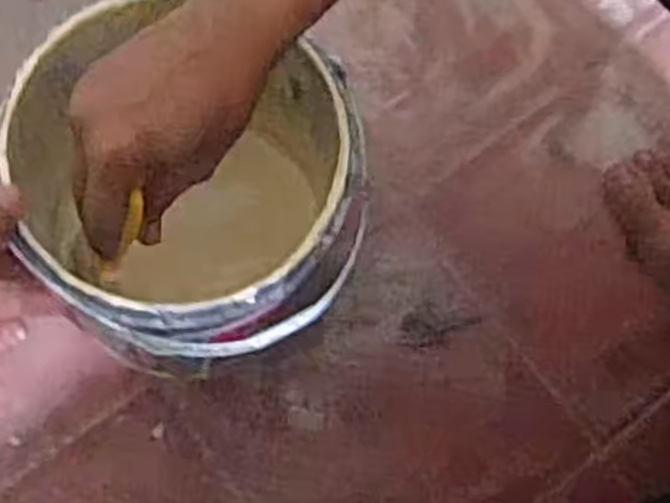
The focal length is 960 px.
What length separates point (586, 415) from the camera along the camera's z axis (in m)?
0.62

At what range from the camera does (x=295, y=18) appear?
40.9cm

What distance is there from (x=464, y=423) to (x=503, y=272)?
0.10m

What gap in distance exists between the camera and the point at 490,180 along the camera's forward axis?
0.68m

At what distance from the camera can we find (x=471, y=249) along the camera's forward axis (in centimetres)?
66.1

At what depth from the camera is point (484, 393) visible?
0.63 meters

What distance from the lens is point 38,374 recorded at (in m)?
0.61

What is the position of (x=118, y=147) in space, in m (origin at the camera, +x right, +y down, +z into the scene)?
(-0.095, -0.046, 0.413)

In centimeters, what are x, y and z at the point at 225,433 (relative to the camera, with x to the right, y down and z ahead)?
(-7.0, 11.4, 61.8)

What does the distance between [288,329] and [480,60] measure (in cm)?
33.6

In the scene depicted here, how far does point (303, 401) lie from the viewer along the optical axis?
0.63 metres

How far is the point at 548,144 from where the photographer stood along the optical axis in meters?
0.69

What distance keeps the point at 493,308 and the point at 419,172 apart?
0.11 m

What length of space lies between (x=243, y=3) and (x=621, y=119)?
372 mm

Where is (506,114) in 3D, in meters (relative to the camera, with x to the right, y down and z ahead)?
(0.121, -0.099, 0.693)

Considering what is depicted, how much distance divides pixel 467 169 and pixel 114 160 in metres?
0.32

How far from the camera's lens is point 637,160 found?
2.242ft

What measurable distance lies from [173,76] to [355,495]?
313 mm
